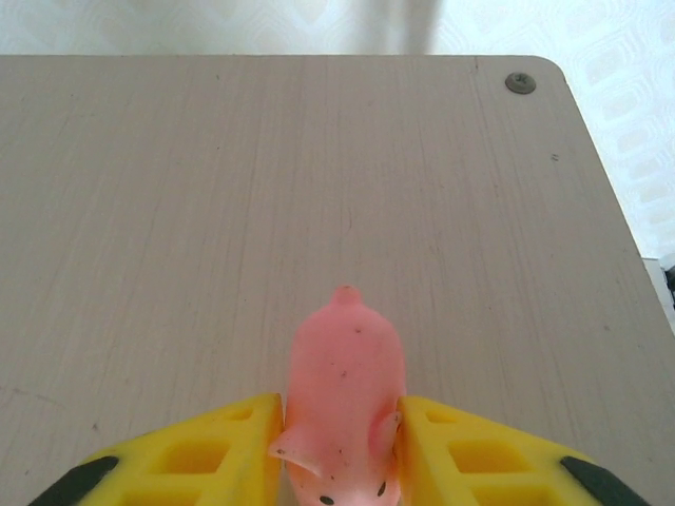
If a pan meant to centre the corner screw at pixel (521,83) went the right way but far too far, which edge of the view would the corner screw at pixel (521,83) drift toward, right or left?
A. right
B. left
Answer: B
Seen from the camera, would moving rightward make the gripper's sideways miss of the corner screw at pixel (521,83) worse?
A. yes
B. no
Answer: B
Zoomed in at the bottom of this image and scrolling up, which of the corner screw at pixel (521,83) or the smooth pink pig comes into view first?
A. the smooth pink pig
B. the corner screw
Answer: A
